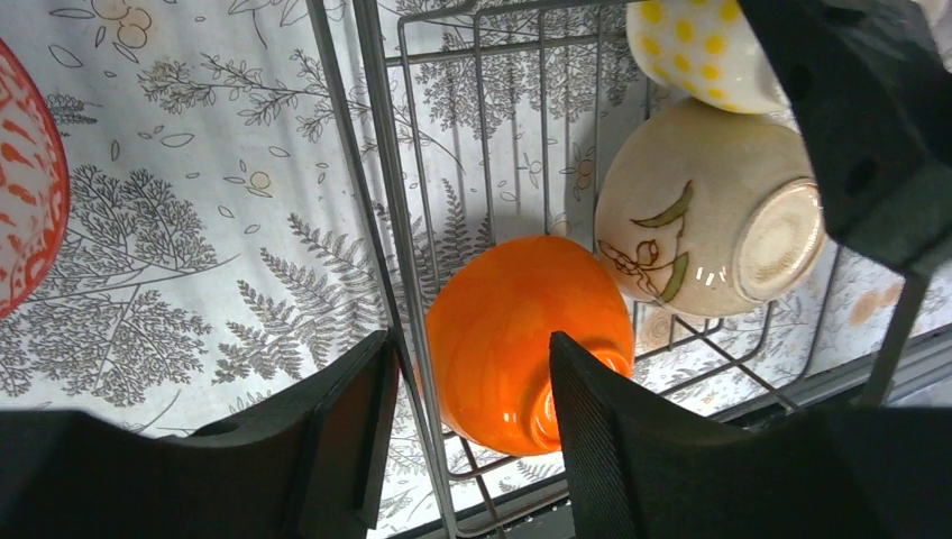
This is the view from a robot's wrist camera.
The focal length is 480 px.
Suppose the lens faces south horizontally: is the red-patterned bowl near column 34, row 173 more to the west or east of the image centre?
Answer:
East.
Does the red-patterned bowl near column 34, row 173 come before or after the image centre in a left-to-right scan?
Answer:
Before.
